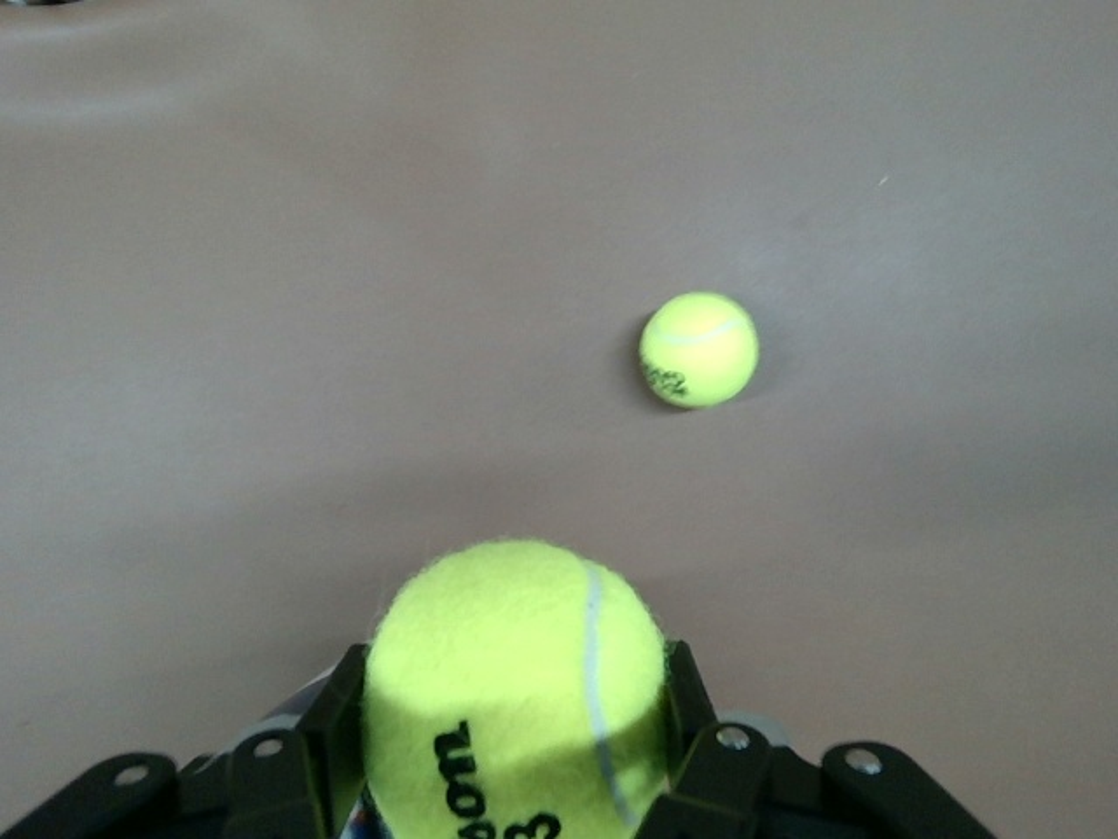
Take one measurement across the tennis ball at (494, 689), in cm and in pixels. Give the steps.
Real size ≈ 5.9 cm
Edge pixels: (365, 689), (662, 689)
Apparent size = 662 − 365 = 297 px
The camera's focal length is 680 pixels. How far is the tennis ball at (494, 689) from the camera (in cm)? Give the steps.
Distance from the camera = focal length × real size / apparent size = 680 × 5.9 / 297 = 13.5 cm
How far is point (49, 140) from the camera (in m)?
0.44
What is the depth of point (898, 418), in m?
0.43
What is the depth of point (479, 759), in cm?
11.9
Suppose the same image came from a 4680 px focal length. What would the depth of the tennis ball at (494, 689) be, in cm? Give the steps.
Distance from the camera = focal length × real size / apparent size = 4680 × 5.9 / 297 = 93.0 cm
